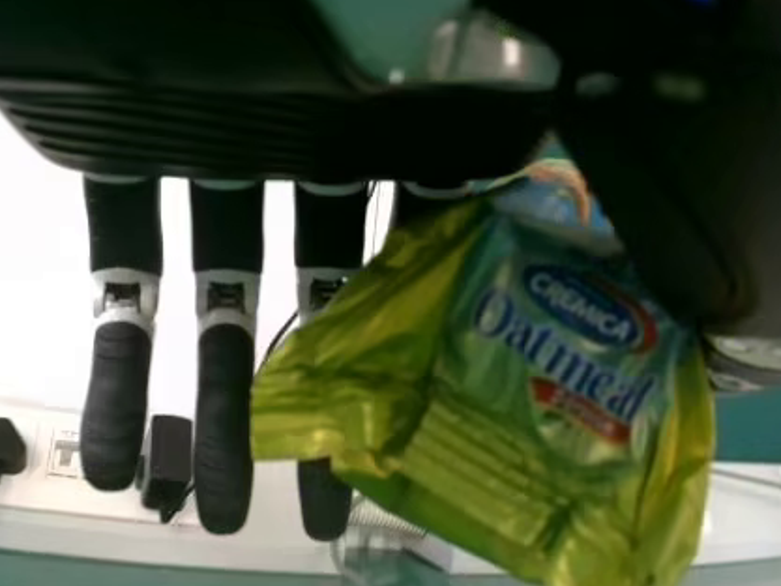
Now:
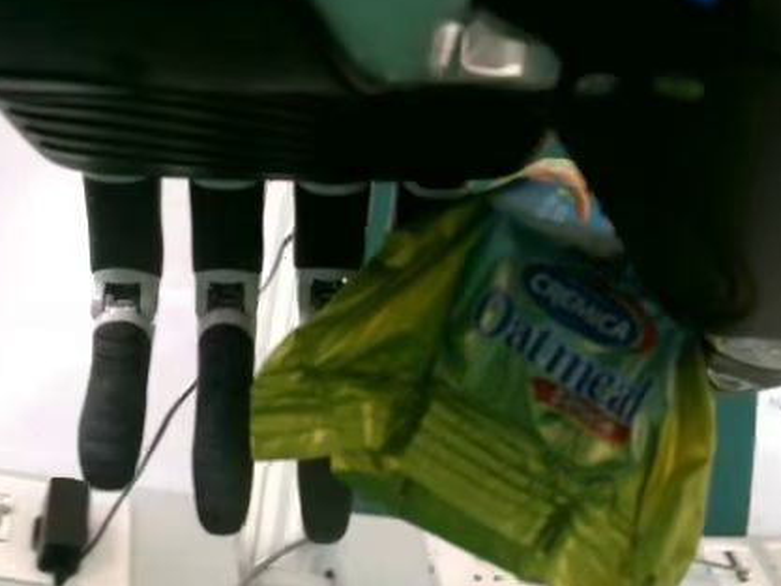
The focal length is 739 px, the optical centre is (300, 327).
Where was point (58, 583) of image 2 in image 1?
[165, 520]
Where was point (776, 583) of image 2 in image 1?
out of view
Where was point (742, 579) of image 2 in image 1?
out of view
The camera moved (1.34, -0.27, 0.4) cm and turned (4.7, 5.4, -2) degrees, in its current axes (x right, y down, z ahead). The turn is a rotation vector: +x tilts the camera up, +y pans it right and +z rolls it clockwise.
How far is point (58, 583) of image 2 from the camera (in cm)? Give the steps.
Same point in image 1: (165, 520)
Lens distortion: too large to triangulate
Depth: about 38.4 cm
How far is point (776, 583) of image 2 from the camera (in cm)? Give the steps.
Same point in image 1: out of view, so can't triangulate
Depth: about 59.6 cm
